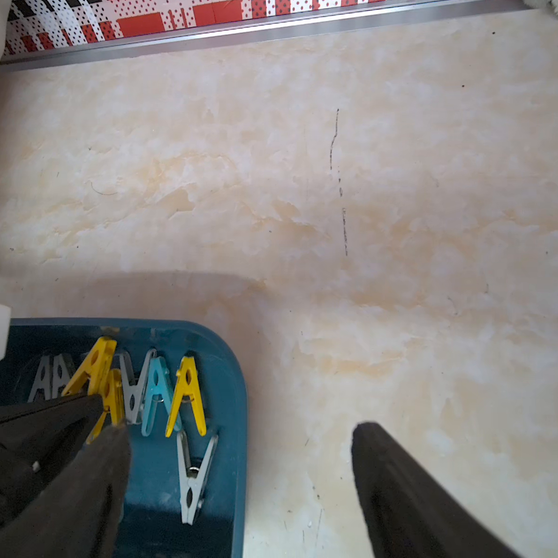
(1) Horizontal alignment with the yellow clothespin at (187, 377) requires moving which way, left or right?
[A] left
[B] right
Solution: A
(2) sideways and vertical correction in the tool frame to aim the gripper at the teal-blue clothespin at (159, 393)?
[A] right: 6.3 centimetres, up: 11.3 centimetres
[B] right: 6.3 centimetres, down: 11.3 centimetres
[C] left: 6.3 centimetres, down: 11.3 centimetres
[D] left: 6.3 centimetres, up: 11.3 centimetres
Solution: C
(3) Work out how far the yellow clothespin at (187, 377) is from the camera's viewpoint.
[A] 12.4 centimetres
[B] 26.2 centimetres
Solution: B
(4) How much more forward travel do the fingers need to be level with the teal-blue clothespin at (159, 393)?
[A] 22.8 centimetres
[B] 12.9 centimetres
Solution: B
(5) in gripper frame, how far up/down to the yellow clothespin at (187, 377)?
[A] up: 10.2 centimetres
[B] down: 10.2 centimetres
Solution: B
